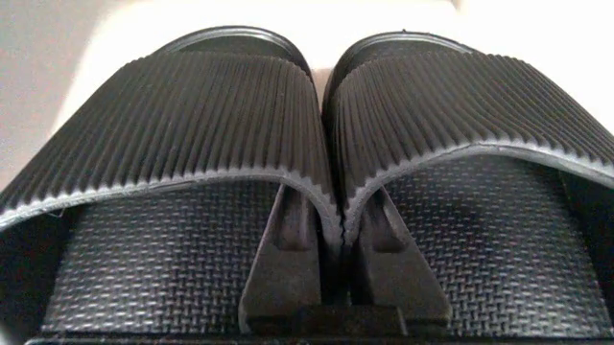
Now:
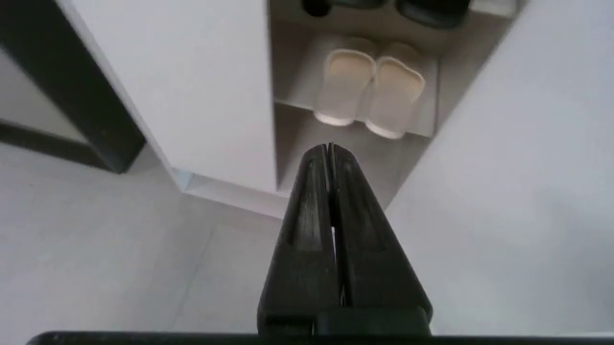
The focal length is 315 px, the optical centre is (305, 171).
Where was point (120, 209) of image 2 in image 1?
out of view
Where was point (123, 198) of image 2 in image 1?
out of view
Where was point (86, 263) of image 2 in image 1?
out of view
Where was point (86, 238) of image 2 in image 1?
out of view
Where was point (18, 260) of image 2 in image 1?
out of view
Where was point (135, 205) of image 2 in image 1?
out of view
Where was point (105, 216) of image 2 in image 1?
out of view
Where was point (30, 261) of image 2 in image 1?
out of view
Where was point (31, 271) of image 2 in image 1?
out of view
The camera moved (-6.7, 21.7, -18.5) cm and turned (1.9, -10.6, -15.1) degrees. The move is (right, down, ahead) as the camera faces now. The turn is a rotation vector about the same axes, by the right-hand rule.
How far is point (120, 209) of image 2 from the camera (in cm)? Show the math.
Match in image 1: out of view, so can't triangulate
Estimated depth ~ 85.4 cm
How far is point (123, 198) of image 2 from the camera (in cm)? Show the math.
Match in image 1: out of view, so can't triangulate
Estimated depth ~ 87.1 cm
